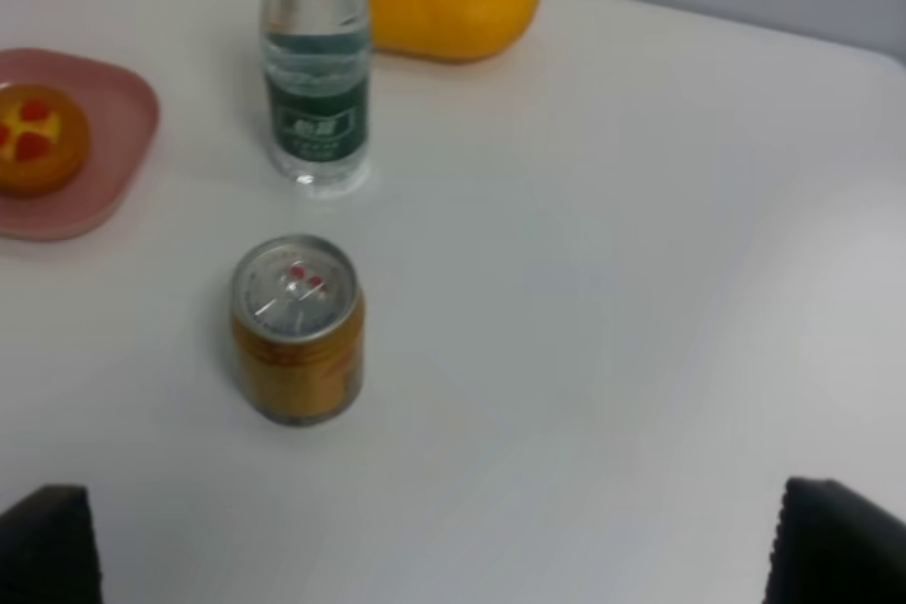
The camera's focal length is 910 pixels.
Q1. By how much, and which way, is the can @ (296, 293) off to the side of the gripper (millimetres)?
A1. left 62 millimeters

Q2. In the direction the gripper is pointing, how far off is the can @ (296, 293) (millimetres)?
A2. 299 millimeters

